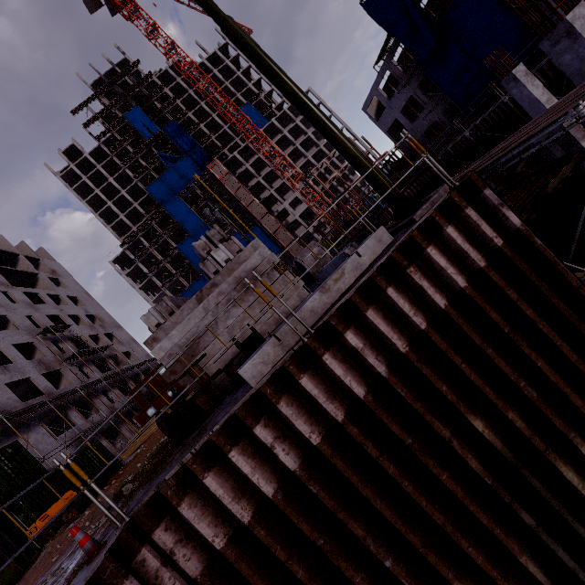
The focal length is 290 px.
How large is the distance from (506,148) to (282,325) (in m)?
5.15

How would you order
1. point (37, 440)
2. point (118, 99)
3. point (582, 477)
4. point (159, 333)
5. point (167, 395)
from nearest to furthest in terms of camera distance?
point (582, 477)
point (159, 333)
point (37, 440)
point (167, 395)
point (118, 99)

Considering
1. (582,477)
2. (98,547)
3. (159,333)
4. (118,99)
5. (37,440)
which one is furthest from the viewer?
(118,99)

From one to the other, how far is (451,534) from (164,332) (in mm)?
6989

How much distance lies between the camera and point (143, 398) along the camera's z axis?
109 ft

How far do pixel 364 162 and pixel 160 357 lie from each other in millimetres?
6643

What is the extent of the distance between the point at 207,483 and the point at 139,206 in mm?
76711

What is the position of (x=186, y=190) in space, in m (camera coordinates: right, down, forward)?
(-23.10, -22.30, 64.00)

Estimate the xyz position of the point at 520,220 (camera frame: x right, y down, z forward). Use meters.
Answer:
(4.05, -1.27, 5.20)

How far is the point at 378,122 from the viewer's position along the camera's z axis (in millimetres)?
40031

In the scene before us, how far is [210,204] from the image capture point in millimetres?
64625

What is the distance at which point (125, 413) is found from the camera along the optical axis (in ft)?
110

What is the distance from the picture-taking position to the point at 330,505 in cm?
443

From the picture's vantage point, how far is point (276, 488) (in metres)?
4.41

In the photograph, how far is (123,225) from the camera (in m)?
69.9

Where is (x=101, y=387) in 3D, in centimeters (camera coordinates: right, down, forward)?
(-2210, 1092, 3375)

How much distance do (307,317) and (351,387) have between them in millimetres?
1432

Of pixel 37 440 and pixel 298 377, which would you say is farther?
pixel 37 440

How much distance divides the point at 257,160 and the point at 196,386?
6924cm

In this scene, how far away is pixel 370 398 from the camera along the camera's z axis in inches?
181

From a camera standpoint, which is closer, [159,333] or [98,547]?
[98,547]

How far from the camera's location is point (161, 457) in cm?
600

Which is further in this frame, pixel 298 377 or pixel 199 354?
pixel 199 354
